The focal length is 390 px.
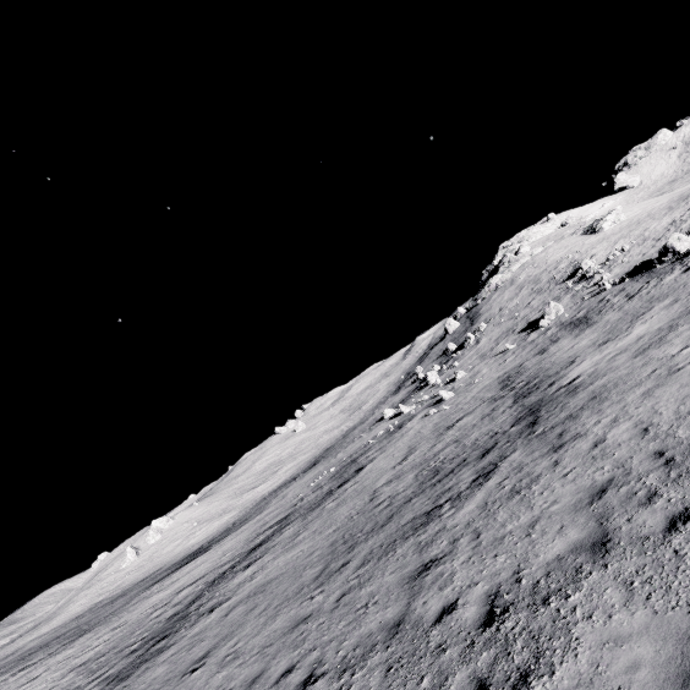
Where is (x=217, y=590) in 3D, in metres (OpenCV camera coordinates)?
(-6.37, 12.23, 18.92)

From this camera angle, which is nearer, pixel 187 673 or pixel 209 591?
pixel 187 673

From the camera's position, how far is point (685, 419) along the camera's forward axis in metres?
8.67

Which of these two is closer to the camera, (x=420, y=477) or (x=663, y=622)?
(x=663, y=622)

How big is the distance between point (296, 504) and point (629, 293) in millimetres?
27737

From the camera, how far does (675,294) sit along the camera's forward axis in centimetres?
1921

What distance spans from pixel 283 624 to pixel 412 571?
4468 mm

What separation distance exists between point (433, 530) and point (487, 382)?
1954 cm

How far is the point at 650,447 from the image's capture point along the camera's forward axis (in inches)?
332

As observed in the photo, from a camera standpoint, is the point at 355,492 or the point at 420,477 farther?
the point at 355,492

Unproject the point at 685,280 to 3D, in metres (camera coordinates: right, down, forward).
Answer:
(17.33, -3.21, 20.47)

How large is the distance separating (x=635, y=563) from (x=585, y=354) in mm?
15469

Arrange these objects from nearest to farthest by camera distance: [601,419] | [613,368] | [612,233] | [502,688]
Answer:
[502,688] < [601,419] < [613,368] < [612,233]

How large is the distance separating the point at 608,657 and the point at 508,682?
132cm

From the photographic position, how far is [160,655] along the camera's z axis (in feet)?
48.3

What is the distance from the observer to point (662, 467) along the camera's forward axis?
7512mm

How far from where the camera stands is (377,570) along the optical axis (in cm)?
1054

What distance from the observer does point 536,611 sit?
5.99 metres

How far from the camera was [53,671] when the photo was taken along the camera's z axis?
22587 millimetres

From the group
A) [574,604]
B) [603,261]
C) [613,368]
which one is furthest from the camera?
[603,261]

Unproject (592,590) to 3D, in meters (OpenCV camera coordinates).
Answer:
(3.64, 3.63, 5.75)

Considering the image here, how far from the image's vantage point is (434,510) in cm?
1211

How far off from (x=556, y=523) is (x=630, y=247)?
47.0 m
